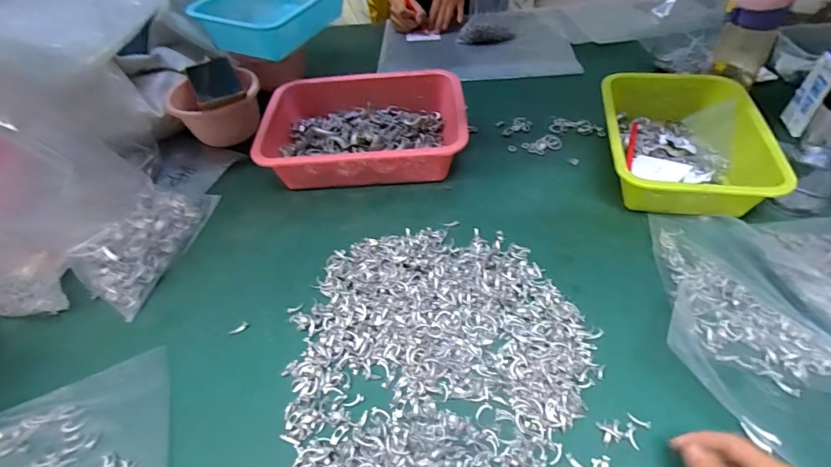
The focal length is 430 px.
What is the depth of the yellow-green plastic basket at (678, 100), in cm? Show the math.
Edges: (610, 152), (783, 152)
Physical size ≈ 24.8 cm
Size in the image = 783 - 610 = 173 px
Depth = focal length × physical size / size in the image = 430 × 24.8 / 173 = 61.6 cm
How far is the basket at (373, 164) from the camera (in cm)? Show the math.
Edges: (250, 148), (470, 135)
Physical size ≈ 34.7 cm
Size in the image = √((470 - 250)² + (148 - 135)²) = 220 px
Depth = focal length × physical size / size in the image = 430 × 34.7 / 220 = 67.8 cm
